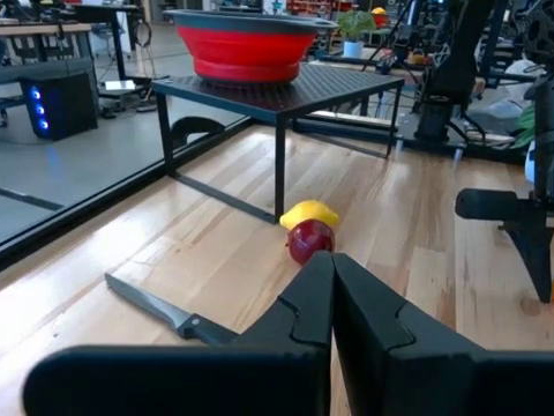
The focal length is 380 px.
Need depth of the surface at [35, 91] from the camera. I need it in centimetres. Format: JSON
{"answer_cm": 305.4}

Tell me the distance from the viewpoint to the surface at [495, 130]. I need it in centimetres. Format: JSON
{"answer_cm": 74.4}

Find the depth of the surface at [128, 208]. I need it in centimetres. Format: JSON
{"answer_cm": 48.2}

